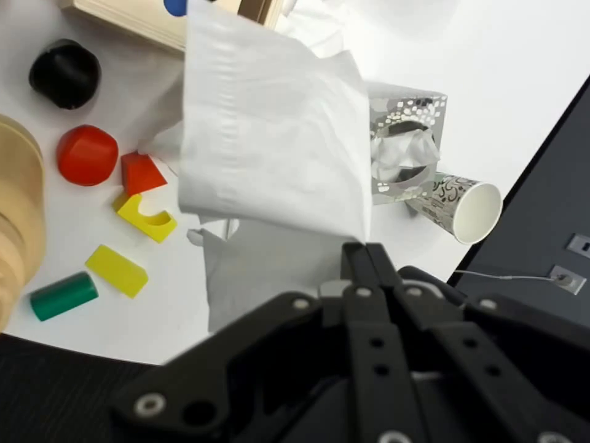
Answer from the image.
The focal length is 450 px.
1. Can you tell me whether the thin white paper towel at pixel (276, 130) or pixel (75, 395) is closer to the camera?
The thin white paper towel at pixel (276, 130).
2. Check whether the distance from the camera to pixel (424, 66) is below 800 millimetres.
Yes.
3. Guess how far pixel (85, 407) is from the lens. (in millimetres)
About 1392 millimetres.
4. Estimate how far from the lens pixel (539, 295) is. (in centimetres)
About 164.8 centimetres.
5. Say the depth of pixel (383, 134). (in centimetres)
About 45.2 centimetres.
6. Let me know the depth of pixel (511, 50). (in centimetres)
About 68.3 centimetres.
